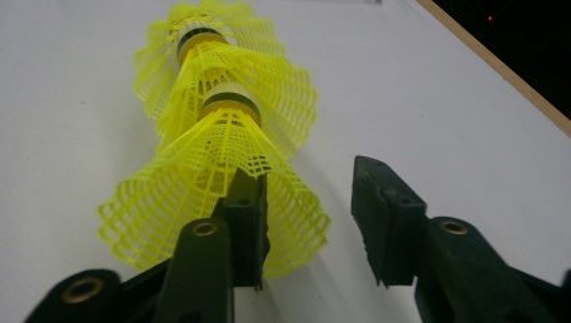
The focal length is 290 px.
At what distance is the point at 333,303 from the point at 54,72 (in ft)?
0.558

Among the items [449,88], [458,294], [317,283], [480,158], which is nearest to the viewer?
[458,294]

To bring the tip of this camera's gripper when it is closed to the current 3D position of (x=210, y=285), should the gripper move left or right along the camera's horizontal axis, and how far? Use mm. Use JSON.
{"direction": "left", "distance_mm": 22}

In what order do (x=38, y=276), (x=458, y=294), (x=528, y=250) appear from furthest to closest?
(x=528, y=250) > (x=38, y=276) > (x=458, y=294)

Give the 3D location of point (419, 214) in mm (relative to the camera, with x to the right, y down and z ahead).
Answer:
(33, 13, 71)

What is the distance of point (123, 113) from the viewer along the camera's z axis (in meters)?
0.141

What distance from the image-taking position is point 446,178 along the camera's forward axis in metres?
0.184

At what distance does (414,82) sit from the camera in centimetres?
23.8

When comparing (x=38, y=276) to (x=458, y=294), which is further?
(x=38, y=276)

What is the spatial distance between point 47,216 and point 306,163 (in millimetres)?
112

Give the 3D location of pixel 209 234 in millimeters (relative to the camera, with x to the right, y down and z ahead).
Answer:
(-17, 16, 65)

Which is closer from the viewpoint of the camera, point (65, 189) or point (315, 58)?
point (65, 189)

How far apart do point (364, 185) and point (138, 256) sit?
0.072 metres

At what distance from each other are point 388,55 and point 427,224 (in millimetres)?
217

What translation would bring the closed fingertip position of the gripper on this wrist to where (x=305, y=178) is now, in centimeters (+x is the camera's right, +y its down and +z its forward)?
(0.1, 0.2, 3.9)

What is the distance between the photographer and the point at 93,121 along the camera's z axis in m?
0.134

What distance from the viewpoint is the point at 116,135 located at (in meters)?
0.134

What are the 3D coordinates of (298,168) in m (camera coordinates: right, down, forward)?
(0.007, 0.004, 0.153)

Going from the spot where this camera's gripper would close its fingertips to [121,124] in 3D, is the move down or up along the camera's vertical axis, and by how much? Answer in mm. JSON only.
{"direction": "up", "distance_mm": 24}

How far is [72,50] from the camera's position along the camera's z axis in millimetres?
154

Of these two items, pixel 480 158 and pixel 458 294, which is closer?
pixel 458 294

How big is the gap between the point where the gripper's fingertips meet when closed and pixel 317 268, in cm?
4.2

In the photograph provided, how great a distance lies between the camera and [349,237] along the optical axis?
0.139 m

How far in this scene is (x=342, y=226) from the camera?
5.57 inches

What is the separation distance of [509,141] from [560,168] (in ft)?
0.148

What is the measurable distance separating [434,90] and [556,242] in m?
0.132

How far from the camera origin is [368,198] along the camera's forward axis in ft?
0.282
